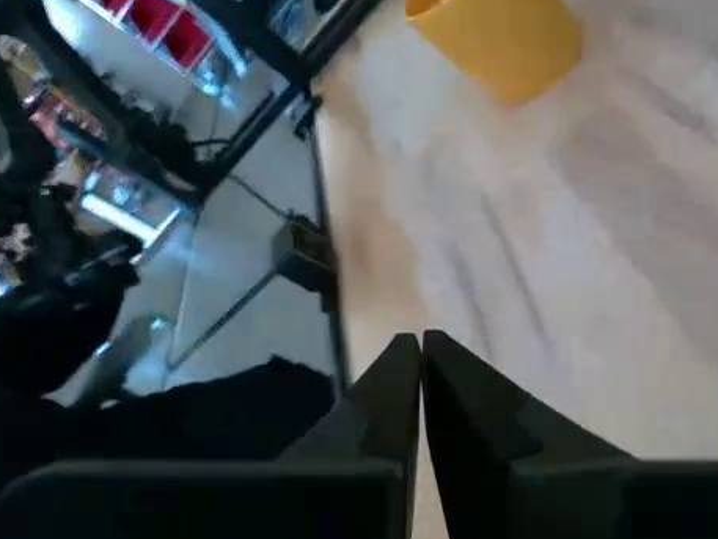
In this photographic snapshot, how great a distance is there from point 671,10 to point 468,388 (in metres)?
0.33

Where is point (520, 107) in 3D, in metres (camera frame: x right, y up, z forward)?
(0.117, 0.117, 0.363)

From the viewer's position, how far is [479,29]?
316mm

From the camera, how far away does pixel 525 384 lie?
251 millimetres

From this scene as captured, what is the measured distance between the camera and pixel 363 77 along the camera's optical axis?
625 mm

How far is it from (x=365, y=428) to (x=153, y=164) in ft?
2.71

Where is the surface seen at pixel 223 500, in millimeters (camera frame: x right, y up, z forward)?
(-9, -15, 34)

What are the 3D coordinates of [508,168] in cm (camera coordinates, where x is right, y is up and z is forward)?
(10.1, 6.8, 34.1)

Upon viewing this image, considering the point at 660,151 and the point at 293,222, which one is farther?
the point at 293,222

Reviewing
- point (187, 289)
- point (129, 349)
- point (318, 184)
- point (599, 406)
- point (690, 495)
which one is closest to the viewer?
point (690, 495)

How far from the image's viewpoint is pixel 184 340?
230.4cm

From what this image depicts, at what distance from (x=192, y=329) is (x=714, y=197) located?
2.28 meters

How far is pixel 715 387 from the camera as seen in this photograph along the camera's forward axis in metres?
0.19

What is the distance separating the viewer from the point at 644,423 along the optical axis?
7.91 inches

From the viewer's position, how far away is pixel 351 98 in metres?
0.62

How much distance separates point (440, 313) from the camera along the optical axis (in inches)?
12.64

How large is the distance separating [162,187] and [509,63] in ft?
2.14

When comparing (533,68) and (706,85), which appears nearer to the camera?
(706,85)

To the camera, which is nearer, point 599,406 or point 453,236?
point 599,406

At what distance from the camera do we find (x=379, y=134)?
51.6 centimetres

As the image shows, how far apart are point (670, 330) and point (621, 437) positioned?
5.0 centimetres

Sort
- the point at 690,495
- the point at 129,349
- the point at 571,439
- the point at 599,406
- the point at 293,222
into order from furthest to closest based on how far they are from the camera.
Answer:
the point at 129,349 > the point at 293,222 > the point at 599,406 > the point at 571,439 > the point at 690,495

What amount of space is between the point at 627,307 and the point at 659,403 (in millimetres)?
47
